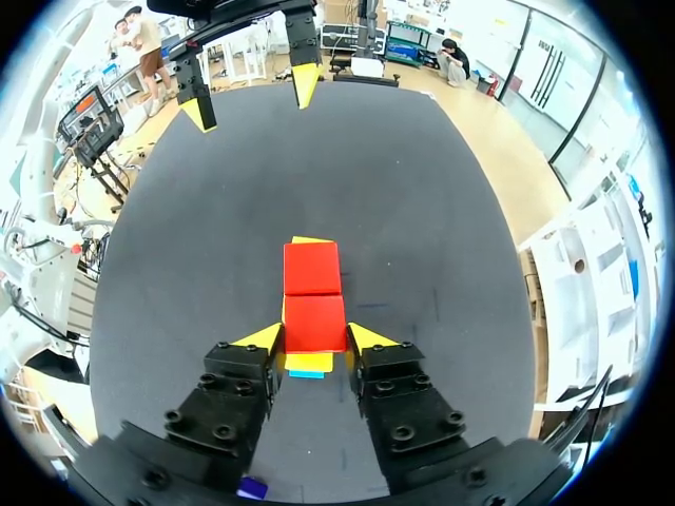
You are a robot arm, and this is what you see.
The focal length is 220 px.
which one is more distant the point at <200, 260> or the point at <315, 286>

point at <200, 260>

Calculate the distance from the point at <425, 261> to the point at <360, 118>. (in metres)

0.300

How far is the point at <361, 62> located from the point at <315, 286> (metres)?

2.407

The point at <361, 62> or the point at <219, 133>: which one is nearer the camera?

point at <219, 133>

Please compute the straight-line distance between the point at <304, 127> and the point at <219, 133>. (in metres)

0.166

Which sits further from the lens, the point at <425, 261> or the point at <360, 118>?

point at <360, 118>

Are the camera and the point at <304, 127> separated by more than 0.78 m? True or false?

False

